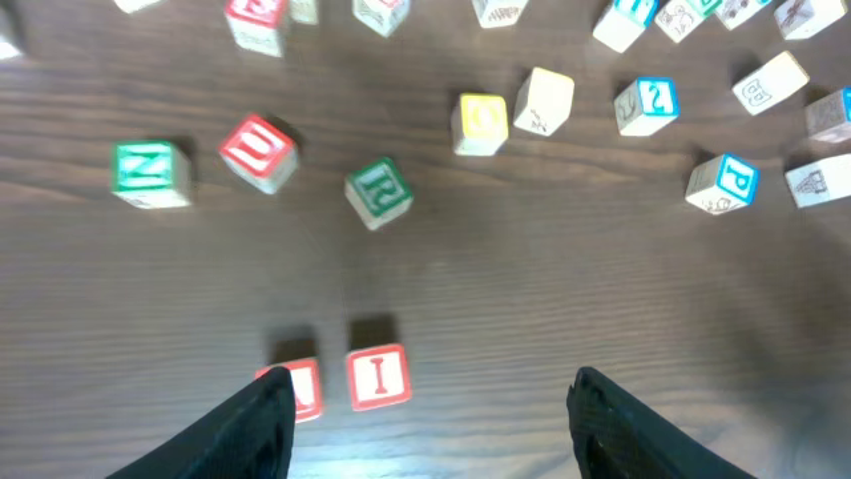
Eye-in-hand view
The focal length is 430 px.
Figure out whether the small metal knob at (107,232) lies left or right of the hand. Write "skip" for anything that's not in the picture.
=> skip
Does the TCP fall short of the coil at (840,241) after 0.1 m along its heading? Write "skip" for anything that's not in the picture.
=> skip
